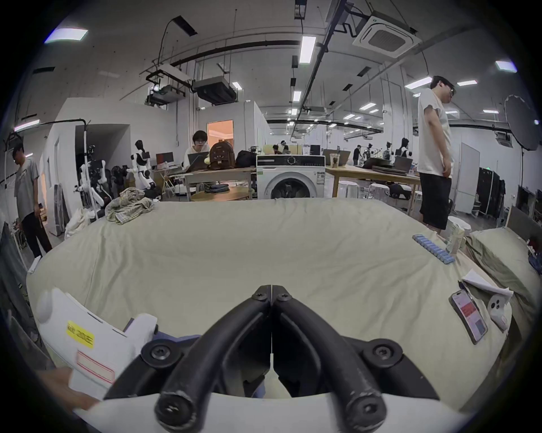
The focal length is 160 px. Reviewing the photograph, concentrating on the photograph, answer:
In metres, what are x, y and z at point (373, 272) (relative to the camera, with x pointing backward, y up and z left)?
(-0.336, -0.140, -0.257)

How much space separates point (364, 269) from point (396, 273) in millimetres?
96

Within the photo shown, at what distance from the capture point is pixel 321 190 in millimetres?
1343

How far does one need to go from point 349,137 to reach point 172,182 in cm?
781.4

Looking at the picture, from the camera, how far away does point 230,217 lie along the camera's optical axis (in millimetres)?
706

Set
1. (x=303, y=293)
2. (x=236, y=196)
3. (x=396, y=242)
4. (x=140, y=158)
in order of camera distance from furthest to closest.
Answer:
(x=140, y=158), (x=236, y=196), (x=396, y=242), (x=303, y=293)

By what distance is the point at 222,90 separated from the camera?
3.998 metres

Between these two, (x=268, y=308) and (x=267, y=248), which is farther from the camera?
(x=267, y=248)

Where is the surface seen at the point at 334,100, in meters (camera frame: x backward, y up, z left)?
(-6.488, 6.014, -3.283)

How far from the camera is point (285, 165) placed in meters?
1.278

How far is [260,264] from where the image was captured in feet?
1.302

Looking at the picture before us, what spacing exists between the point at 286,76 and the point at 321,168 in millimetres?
7485

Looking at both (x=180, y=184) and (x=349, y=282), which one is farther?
(x=180, y=184)

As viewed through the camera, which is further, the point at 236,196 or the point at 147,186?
the point at 147,186

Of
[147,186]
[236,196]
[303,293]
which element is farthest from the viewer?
[147,186]

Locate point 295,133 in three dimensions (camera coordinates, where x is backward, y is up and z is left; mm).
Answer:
(-7113, 4066, -1218)

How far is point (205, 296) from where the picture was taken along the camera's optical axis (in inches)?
11.41

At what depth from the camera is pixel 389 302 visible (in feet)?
0.791

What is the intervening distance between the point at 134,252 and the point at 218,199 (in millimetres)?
1205

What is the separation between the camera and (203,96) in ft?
13.449

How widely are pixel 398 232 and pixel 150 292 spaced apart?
84.0 cm

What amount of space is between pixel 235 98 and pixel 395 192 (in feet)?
20.536

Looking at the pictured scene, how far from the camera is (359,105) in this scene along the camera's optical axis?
595.1 cm
